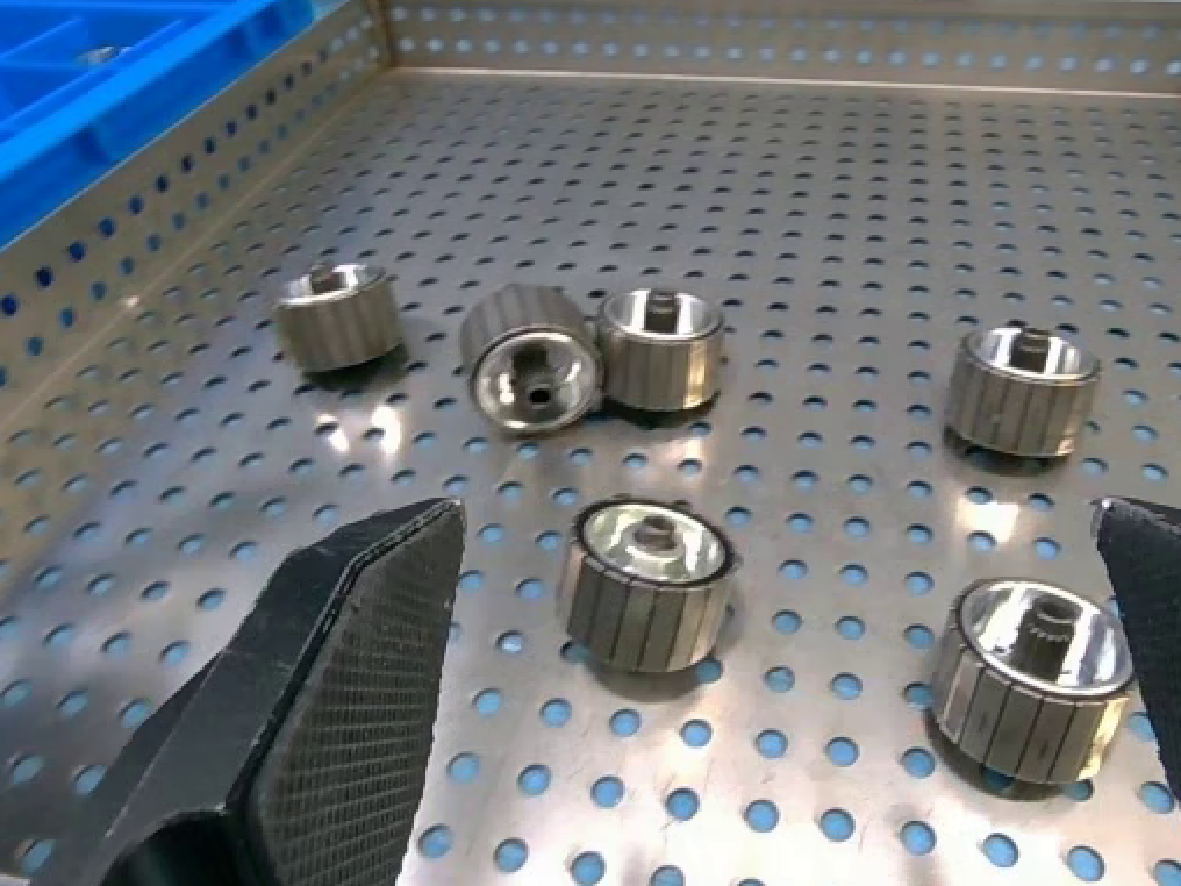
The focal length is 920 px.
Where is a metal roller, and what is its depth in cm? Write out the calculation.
Location: (1033, 668)
Edges: (995, 770), (1063, 590)
Size in the image = sqrt((1063 - 995)^2 + (770 - 590)^2) = 192 px
True size ≈ 3.7 cm
Depth = focal length * true size / size in the image = 920 * 3.7 / 192 = 17.7 cm
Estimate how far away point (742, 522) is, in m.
0.230
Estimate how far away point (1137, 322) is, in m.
0.280
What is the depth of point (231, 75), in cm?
36.0
